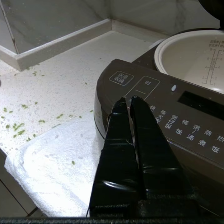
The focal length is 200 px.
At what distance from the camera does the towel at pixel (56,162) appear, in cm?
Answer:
around 35.6 centimeters
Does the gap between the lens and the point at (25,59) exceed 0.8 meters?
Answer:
no
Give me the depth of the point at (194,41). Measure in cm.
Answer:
around 35.8 centimeters
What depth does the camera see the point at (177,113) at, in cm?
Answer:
around 16.8 centimeters
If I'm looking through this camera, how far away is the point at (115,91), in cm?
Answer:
around 19.4 centimeters
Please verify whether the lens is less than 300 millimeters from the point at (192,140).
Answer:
yes
